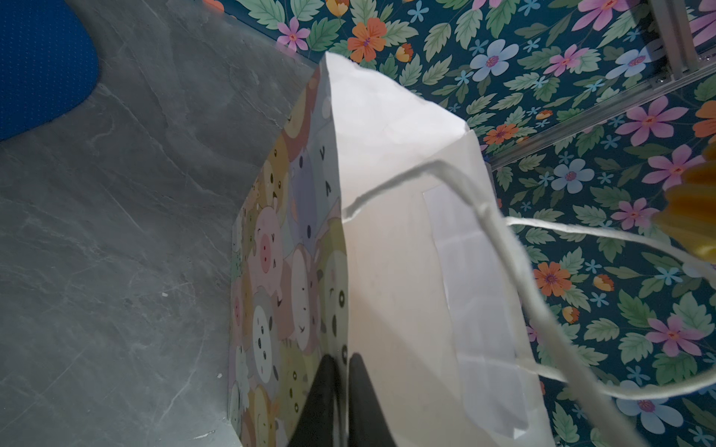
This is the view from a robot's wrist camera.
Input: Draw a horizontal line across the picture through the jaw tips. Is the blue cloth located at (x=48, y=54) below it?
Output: No.
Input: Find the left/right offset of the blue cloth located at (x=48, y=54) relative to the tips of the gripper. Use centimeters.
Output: Something like 29.4 cm left.
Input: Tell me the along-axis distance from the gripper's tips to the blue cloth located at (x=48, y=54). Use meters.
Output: I'd say 0.238 m.
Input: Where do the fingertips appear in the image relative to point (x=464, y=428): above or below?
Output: The fingertips appear above point (x=464, y=428) in the image.
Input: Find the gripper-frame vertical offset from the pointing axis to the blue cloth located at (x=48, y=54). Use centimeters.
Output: Move 12.0 cm up.
